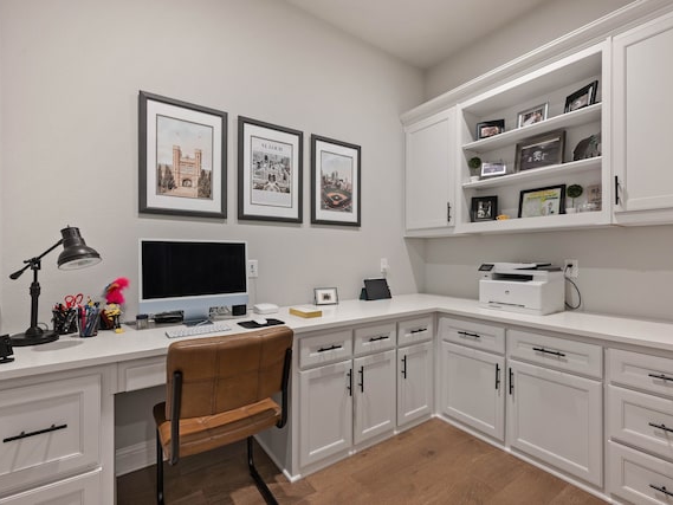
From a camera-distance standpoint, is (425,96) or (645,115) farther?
(425,96)

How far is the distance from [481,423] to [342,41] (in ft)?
10.3

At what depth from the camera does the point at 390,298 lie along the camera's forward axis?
294cm

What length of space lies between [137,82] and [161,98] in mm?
140

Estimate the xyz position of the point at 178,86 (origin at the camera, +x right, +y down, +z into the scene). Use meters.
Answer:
(-0.98, -1.02, 2.08)

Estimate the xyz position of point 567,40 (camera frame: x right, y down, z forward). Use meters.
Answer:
(1.41, -1.30, 2.01)

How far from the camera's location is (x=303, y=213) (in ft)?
8.46

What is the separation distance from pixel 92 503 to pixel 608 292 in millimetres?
2931

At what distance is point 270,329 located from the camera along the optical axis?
1378mm

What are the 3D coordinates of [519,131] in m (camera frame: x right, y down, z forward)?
(1.32, -0.86, 2.36)

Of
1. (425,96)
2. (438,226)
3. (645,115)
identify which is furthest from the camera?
(425,96)

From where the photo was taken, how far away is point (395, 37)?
9.51 ft

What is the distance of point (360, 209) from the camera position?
2.91 metres

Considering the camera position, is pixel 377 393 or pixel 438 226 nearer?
pixel 377 393

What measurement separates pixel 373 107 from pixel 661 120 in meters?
1.99

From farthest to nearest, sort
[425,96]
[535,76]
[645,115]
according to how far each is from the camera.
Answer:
[425,96]
[535,76]
[645,115]

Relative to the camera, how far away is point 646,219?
1.75 metres

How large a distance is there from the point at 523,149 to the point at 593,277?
3.44 ft

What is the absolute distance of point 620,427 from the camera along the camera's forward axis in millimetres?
1605

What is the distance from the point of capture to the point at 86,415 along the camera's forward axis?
1.29m

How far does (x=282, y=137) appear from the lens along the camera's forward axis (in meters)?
2.46

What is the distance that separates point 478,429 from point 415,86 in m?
3.10
